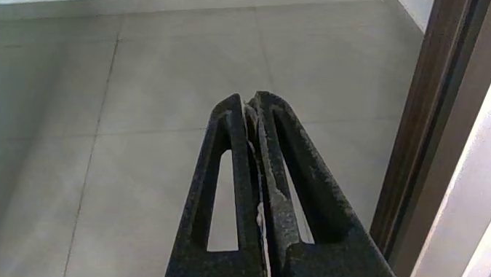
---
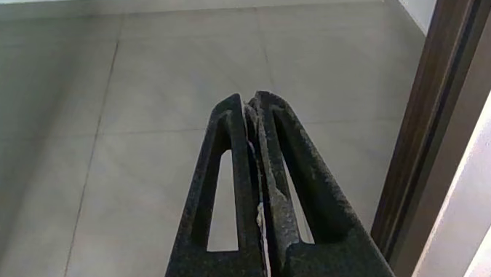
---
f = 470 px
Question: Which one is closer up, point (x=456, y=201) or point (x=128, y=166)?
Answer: Point (x=456, y=201).

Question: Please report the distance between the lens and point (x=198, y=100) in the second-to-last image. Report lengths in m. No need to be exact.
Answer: 1.6 meters.

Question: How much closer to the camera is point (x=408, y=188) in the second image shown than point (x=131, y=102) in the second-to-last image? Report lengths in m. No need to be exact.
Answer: 1.0 meters.

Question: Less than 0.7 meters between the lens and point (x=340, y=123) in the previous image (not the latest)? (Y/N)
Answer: N.

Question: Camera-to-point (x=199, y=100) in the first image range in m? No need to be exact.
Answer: 1.6 meters.

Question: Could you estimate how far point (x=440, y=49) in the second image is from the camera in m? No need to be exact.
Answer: 0.5 meters.

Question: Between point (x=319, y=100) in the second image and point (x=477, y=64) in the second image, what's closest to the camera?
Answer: Point (x=477, y=64) in the second image.

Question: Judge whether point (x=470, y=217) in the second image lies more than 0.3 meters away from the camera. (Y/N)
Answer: Y.

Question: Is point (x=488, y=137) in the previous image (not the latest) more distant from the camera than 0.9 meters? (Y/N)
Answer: N.

